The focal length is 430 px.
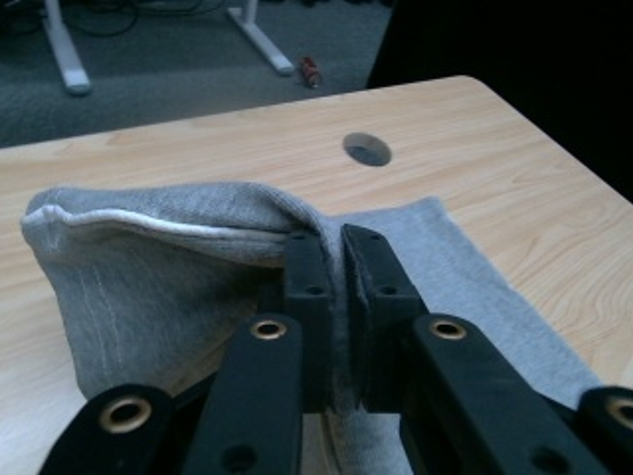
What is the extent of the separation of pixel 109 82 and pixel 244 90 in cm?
45.2

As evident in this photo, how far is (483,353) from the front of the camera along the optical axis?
6.7 cm

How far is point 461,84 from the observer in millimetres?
554

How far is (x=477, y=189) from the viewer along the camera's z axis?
0.42m

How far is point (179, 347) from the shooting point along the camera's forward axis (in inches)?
6.38

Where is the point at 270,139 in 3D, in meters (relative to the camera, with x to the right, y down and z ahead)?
(-0.043, -0.090, 0.392)

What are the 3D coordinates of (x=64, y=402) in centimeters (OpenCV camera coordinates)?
(-13.2, 8.6, 21.5)

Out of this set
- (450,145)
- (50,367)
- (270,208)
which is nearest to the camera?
(270,208)

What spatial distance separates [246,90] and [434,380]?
5.242 ft

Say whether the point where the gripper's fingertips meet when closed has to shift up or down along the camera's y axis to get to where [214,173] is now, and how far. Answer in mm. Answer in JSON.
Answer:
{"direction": "up", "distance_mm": 60}

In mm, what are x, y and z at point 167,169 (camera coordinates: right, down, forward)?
(-119, -55, 336)

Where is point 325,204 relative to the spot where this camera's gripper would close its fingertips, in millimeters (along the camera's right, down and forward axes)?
(5, -35, 243)

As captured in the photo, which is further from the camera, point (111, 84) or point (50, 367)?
point (111, 84)

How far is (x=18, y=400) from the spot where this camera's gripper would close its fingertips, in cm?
19.8

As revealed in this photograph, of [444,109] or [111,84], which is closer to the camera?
[444,109]

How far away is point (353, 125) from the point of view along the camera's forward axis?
43.8cm

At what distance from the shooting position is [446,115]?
496 millimetres

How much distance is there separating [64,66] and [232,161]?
126.2 centimetres

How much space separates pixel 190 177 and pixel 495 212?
0.905ft

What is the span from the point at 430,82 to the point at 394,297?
0.51 metres

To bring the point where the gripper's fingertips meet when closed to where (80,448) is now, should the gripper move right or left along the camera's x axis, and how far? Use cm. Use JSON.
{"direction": "left", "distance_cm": 3.1}

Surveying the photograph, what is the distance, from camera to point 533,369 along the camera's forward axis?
299mm

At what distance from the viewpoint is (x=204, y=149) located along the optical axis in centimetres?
36.1

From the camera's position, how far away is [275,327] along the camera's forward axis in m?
0.07

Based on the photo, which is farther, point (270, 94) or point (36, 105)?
point (270, 94)

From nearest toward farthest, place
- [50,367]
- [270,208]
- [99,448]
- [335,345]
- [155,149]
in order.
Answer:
[99,448], [335,345], [270,208], [50,367], [155,149]
